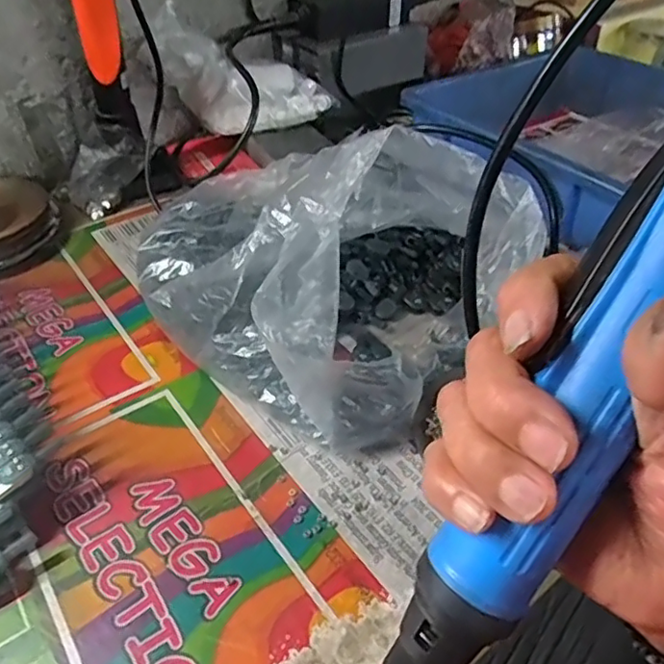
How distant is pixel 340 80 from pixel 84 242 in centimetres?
33.3

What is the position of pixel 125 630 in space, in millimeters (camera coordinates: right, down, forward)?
(-97, 141, 280)

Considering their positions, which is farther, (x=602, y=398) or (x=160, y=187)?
(x=160, y=187)

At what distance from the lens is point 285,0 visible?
0.672 metres

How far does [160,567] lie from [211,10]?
0.567 m

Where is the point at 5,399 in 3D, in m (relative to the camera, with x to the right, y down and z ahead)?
(-0.190, 0.039, 0.344)

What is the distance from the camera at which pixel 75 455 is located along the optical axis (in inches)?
13.96

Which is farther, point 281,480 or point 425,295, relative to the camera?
point 425,295

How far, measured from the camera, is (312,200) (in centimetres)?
35.7

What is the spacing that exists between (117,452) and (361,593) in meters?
0.167

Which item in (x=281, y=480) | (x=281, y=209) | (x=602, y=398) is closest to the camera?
(x=602, y=398)

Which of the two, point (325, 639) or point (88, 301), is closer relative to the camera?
point (325, 639)

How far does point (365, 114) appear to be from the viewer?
0.697 m

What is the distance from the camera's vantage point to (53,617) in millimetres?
285

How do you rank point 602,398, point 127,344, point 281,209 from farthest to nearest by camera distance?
point 127,344, point 281,209, point 602,398

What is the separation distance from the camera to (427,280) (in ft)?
1.574

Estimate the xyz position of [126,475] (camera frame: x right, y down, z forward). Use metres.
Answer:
(-0.120, 0.084, 0.346)

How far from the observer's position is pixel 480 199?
0.900ft

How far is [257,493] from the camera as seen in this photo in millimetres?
338

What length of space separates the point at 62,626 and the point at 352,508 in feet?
0.503

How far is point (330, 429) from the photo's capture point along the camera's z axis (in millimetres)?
345

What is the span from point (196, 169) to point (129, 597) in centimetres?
45.9

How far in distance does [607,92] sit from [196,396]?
0.626m
